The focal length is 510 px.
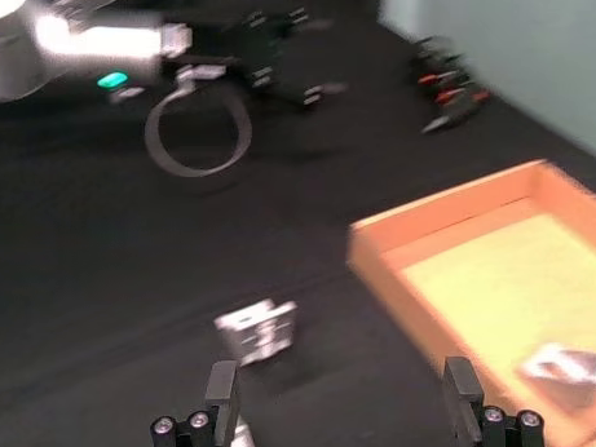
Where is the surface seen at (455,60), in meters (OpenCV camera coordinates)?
(0.187, -0.195, 0.593)

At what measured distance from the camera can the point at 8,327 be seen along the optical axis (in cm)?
34.0

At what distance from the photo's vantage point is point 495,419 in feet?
0.45

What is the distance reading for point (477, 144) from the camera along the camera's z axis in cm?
54.2

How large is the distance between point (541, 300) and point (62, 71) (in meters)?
0.40

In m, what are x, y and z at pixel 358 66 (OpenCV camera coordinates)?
(0.081, -0.210, 0.668)

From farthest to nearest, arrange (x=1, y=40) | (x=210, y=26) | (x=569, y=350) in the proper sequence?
(x=210, y=26)
(x=1, y=40)
(x=569, y=350)

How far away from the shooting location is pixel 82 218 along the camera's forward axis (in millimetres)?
420

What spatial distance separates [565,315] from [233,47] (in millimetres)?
328

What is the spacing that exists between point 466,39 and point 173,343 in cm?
93.9

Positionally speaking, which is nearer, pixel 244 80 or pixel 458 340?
pixel 458 340

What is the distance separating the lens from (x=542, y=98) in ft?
2.98

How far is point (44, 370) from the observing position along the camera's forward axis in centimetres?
31.9

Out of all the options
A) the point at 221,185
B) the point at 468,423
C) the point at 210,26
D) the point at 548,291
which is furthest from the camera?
the point at 221,185

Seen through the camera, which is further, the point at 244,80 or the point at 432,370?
the point at 244,80

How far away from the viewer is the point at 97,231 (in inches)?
16.14

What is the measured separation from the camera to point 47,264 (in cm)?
38.3

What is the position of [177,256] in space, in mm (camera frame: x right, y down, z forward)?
(-93, 25, 396)

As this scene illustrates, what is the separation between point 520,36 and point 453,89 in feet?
1.47

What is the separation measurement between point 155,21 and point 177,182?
0.14 m

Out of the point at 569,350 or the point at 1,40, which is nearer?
the point at 569,350

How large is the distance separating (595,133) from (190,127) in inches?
26.83

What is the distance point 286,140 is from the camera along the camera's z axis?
526 mm
